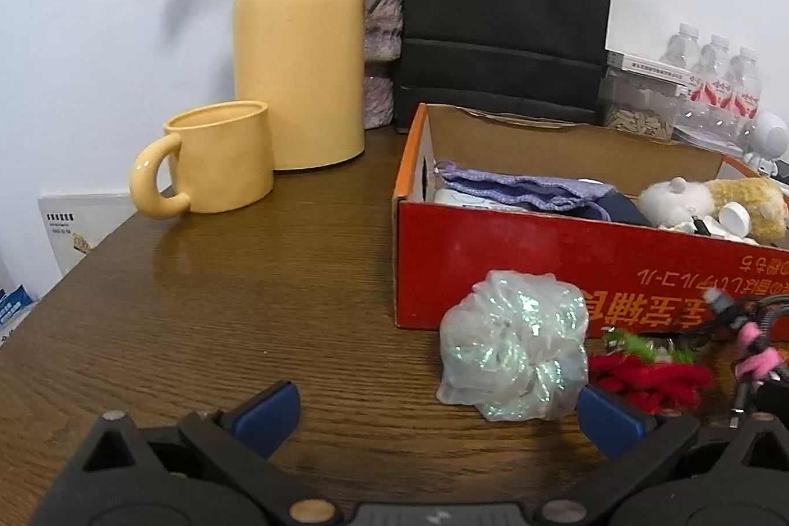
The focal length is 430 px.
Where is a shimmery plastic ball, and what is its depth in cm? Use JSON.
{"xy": [514, 346], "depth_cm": 15.1}
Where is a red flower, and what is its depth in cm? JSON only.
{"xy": [646, 378], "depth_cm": 15.1}
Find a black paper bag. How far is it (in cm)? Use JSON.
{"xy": [507, 19], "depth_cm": 44.9}
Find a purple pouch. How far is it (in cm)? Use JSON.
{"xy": [514, 190], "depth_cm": 25.0}
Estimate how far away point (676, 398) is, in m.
0.15
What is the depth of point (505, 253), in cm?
18.8
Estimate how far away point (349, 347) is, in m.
0.21
